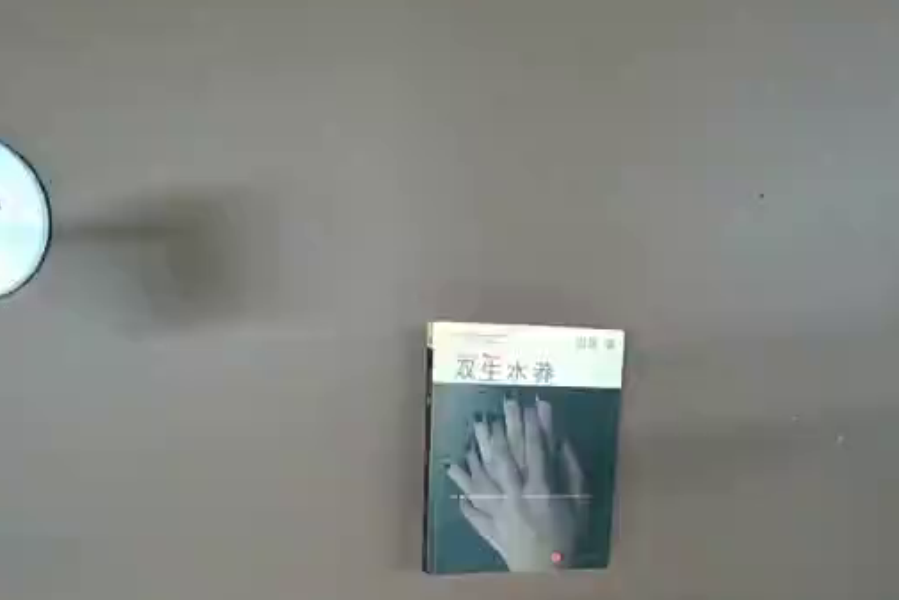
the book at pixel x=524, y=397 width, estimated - 16.5 centimetres
